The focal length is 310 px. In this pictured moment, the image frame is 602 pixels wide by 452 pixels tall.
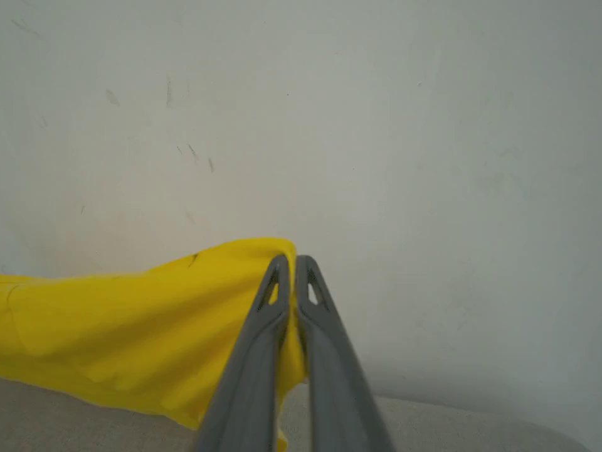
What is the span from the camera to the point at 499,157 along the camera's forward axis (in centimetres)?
27.7

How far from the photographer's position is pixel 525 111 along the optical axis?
0.258 metres

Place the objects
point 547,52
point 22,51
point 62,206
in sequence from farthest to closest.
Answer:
point 62,206, point 22,51, point 547,52

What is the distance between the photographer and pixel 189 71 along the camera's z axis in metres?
0.275

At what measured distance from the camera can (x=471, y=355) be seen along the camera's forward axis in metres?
0.390

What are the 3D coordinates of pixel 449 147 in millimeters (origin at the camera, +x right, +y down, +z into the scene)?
(132, -70, 278)

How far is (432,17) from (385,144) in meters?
0.102

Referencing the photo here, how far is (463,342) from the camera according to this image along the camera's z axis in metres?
0.383

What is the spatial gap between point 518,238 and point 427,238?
3.43 inches

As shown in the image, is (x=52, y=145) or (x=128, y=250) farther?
(x=128, y=250)

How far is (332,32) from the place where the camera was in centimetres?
24.9

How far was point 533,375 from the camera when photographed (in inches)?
15.43

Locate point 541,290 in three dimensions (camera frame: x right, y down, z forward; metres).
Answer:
(0.261, 0.071, 0.334)

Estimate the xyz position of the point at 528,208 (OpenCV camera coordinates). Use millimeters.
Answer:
(216, -17, 294)

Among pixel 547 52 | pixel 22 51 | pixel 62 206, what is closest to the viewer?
pixel 547 52

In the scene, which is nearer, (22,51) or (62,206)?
(22,51)

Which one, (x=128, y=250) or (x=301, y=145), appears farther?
(x=128, y=250)

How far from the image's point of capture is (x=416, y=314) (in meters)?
0.371

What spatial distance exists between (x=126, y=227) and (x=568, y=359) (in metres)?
0.562

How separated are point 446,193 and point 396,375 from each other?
0.868ft

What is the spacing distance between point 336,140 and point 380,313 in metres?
0.215

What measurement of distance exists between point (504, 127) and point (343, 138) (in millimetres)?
137

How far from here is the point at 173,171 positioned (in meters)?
0.322
